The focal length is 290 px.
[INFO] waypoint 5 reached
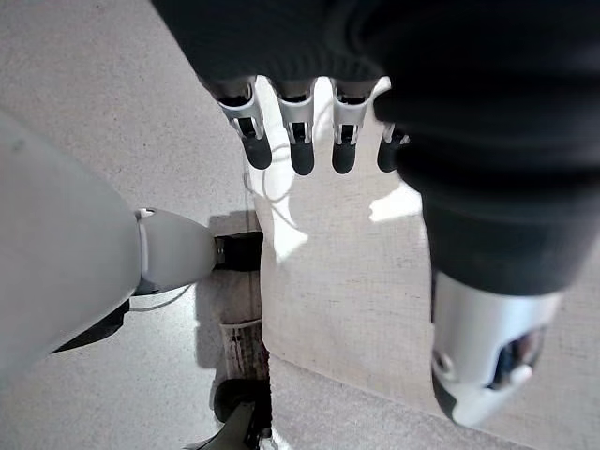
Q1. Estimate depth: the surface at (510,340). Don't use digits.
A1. seven centimetres

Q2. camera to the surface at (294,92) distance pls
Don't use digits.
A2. fourteen centimetres

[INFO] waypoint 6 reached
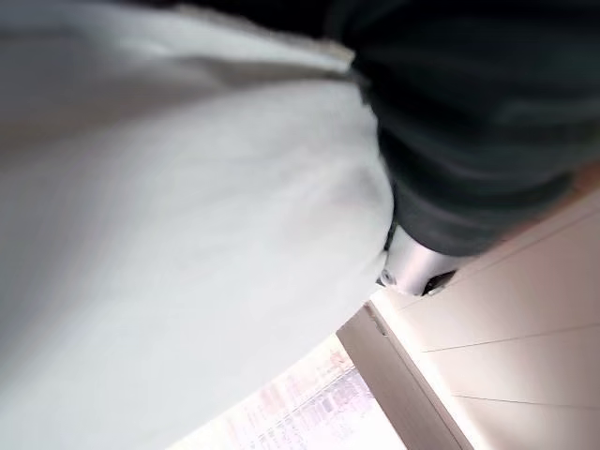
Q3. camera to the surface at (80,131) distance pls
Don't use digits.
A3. seven centimetres

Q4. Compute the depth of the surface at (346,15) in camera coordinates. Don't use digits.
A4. seven centimetres

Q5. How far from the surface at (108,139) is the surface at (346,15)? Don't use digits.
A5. seven centimetres

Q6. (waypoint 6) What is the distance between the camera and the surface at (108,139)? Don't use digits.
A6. seven centimetres

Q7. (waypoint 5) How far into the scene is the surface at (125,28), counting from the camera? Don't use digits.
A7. sixty-one centimetres

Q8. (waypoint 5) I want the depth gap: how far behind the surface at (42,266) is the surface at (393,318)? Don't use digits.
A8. ten centimetres

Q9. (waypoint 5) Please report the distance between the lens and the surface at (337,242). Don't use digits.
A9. twenty-nine centimetres

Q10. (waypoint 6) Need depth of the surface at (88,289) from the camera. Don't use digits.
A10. nine centimetres

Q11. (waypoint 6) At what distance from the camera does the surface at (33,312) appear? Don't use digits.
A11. eight centimetres

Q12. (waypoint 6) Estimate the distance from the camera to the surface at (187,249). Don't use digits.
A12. ten centimetres

